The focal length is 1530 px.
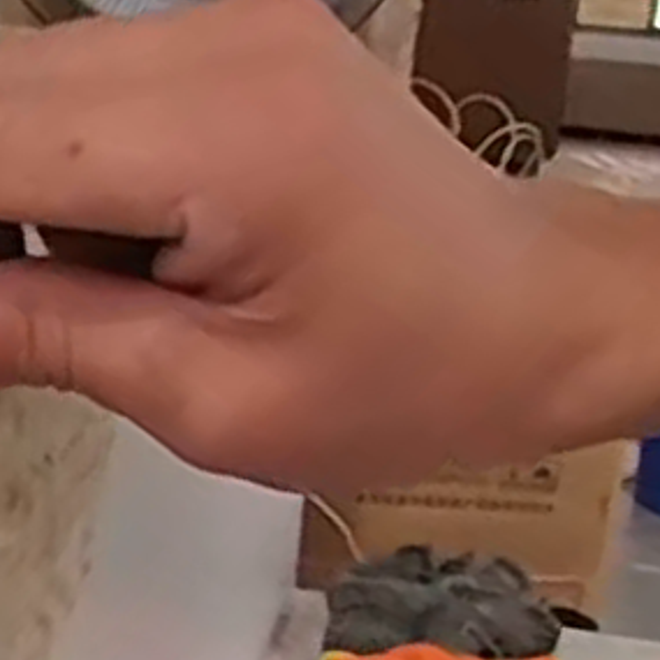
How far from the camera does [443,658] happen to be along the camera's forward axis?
71.3 centimetres

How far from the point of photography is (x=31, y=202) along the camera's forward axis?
0.726 feet

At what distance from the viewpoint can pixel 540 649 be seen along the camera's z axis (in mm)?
769

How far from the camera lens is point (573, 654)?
810 millimetres

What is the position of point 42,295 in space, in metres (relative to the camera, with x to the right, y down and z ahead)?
(-0.046, -0.006, 0.242)

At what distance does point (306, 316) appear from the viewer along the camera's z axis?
23.0 centimetres

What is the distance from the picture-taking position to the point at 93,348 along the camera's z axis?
24.1 centimetres

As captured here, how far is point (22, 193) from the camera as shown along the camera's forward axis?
0.220m

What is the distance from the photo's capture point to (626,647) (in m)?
0.818

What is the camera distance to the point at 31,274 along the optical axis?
0.242m
